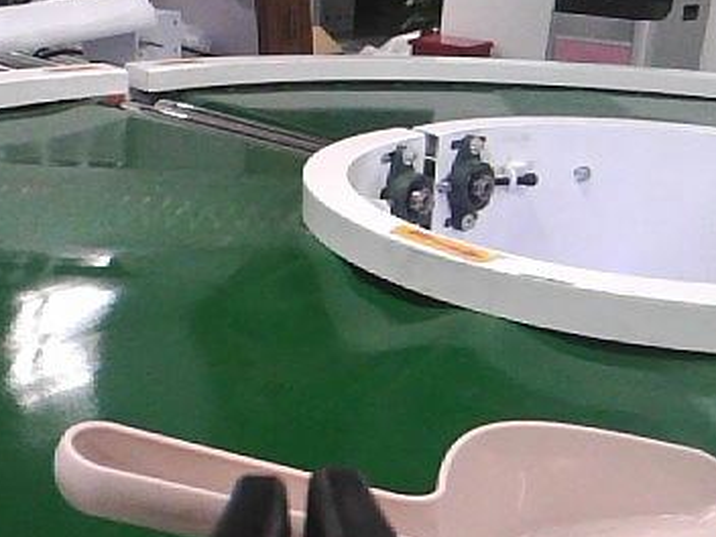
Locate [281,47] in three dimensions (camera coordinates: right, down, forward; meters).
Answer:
(-0.154, -0.443, 2.016)

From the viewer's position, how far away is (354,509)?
0.121 metres

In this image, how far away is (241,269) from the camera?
0.730 m

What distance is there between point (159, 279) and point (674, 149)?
686 mm

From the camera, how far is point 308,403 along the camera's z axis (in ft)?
1.768

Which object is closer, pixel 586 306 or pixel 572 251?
pixel 586 306

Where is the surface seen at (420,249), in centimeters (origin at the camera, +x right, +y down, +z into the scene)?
(4.1, -1.3, 68.1)

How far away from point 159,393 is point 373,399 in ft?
0.381

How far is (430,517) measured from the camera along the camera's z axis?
1.080 ft

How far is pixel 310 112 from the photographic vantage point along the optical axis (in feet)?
4.481

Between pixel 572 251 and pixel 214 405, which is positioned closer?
pixel 214 405

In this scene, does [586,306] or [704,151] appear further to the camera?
[704,151]

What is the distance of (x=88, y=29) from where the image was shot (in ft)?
5.785

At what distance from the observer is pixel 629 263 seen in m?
1.169

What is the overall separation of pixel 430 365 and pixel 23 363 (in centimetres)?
23.4

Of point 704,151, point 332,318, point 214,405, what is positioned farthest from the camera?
point 704,151

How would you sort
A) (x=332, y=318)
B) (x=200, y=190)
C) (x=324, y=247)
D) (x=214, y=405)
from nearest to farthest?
1. (x=214, y=405)
2. (x=332, y=318)
3. (x=324, y=247)
4. (x=200, y=190)

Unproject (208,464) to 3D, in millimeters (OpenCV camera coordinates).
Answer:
(-47, 61, 309)

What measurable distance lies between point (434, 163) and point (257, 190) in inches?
8.63

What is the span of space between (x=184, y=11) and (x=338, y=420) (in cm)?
180.6

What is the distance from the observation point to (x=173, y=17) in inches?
76.64

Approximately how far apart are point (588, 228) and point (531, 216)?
6.9 cm

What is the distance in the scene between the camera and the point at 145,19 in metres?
1.782
